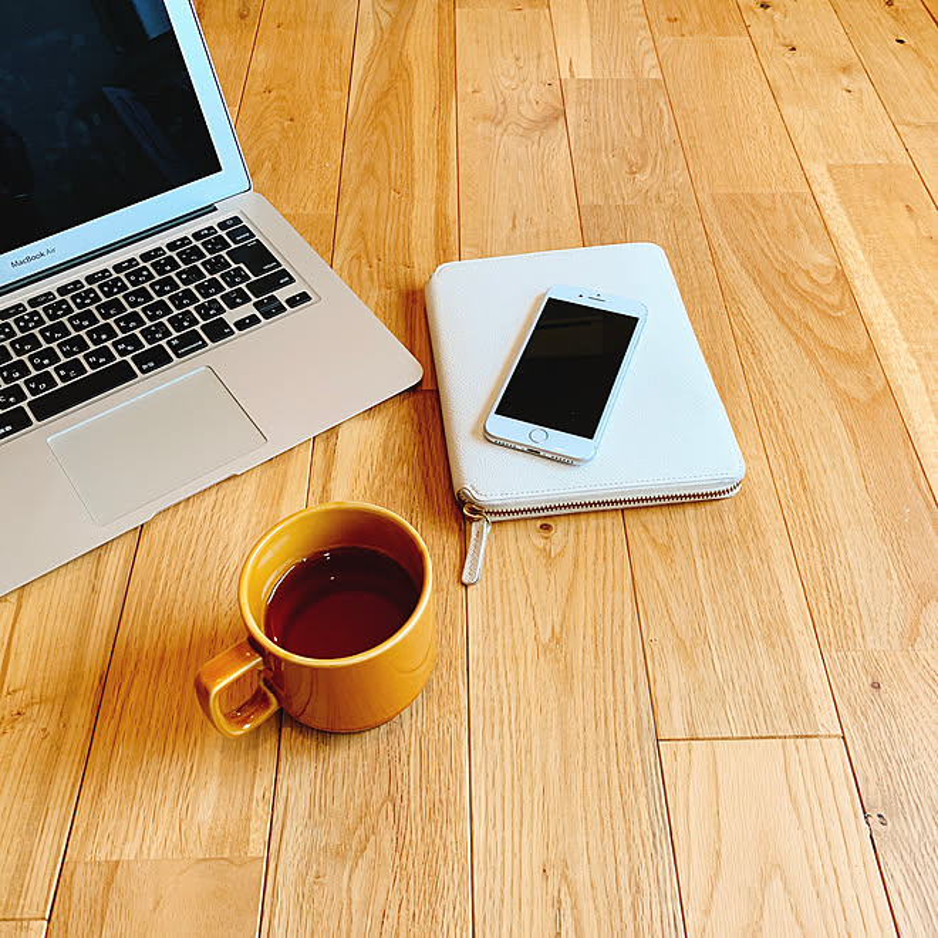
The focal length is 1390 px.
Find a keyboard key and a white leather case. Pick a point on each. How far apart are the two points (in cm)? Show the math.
Keyboard key: at (81, 390), depth: about 81.9 cm
White leather case: at (641, 418), depth: about 80.7 cm
Difference across the image: about 32.8 cm
Depth difference = 81.9 - 80.7 = 1.2 cm
Distance = sqrt(difference across the image^2 + depth difference^2) = sqrt(32.8^2 + 1.2^2) = 32.8 cm
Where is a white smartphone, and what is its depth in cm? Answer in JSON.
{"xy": [567, 374], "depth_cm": 82.6}
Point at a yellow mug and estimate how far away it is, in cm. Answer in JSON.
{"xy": [324, 678], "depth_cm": 66.1}
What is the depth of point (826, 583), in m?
0.774
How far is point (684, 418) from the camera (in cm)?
80.8
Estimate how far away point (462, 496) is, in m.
0.785
